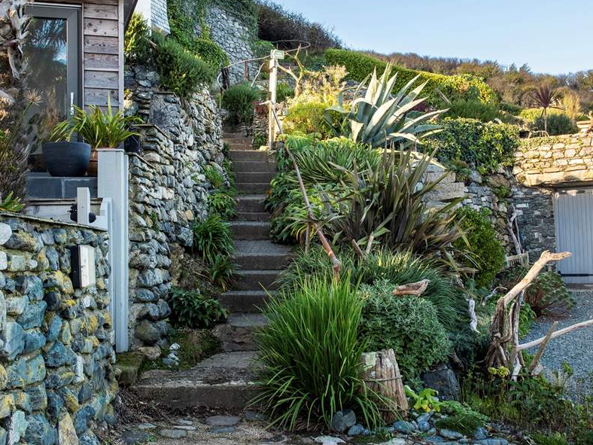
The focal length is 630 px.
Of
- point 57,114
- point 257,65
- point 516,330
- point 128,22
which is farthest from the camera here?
point 257,65

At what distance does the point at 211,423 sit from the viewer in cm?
419

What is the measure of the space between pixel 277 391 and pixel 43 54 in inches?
175

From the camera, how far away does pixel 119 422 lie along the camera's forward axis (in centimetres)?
402

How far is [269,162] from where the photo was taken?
940 centimetres

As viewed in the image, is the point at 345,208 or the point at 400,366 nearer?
the point at 400,366

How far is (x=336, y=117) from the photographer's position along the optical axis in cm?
1046

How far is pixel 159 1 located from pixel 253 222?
11819 millimetres

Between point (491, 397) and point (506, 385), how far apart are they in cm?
15

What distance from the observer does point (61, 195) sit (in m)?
4.97

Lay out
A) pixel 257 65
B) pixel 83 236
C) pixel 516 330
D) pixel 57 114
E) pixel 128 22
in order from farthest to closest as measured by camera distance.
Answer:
pixel 257 65 → pixel 128 22 → pixel 57 114 → pixel 516 330 → pixel 83 236

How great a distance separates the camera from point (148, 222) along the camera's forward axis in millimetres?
5610

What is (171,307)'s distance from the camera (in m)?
5.94

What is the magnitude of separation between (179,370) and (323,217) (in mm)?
2377

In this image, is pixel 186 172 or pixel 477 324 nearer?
pixel 477 324

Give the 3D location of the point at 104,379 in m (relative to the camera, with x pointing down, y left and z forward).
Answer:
(1.00, 1.22, 4.04)

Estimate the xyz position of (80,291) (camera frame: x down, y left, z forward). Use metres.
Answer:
(0.40, 1.27, 3.71)

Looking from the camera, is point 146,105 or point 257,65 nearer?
point 146,105

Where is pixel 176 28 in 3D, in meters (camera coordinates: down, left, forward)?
(-5.49, 3.41, 17.84)

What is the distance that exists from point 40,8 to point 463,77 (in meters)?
17.7

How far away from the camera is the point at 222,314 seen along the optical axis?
5.91 metres

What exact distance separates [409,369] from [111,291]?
234 centimetres

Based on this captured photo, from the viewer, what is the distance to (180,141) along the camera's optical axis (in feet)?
22.7
